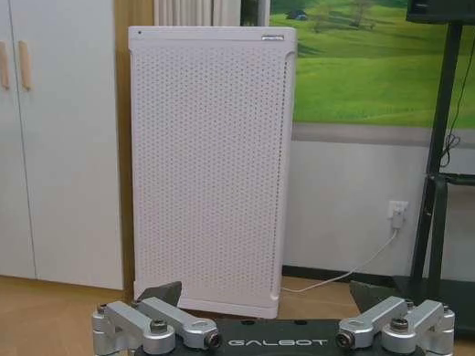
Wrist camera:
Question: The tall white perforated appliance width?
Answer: 0.55 m

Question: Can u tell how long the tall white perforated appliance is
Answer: 0.99 m

